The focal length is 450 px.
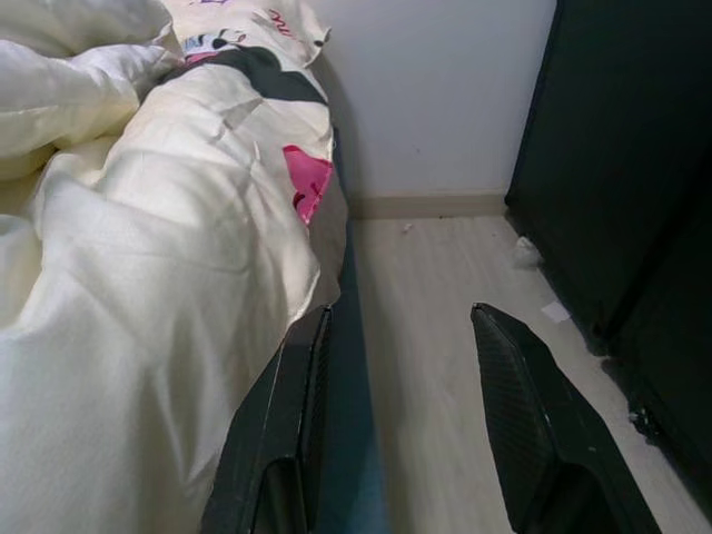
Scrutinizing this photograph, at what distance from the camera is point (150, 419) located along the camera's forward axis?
0.428 ft

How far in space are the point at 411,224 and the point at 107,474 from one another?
97.7 cm

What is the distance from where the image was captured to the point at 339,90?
0.893 m

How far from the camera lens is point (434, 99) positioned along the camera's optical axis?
2.974 ft

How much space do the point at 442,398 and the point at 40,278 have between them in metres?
0.677

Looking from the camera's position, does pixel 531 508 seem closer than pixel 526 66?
Yes

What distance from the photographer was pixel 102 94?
0.275m

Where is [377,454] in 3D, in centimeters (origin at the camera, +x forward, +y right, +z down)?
(38.5, 1.8, 16.4)

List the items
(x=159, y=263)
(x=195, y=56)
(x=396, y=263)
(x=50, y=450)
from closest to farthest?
1. (x=50, y=450)
2. (x=159, y=263)
3. (x=195, y=56)
4. (x=396, y=263)

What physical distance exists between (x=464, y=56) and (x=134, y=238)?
849 millimetres

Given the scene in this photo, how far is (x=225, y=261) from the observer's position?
0.177 m

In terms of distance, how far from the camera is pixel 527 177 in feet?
3.053

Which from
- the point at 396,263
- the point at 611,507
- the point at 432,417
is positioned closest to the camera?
the point at 611,507

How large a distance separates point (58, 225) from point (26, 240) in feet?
0.042

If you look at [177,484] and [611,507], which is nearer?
[611,507]

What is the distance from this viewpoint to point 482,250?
0.984 metres

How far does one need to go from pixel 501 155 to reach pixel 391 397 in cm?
57.6

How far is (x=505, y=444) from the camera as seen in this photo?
85 mm

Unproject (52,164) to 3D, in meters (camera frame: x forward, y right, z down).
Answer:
(0.230, -0.156, -0.051)

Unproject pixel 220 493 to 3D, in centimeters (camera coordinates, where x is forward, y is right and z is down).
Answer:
(6.3, -1.9, 3.2)

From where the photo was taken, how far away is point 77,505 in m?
0.114

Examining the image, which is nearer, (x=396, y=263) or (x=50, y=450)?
(x=50, y=450)
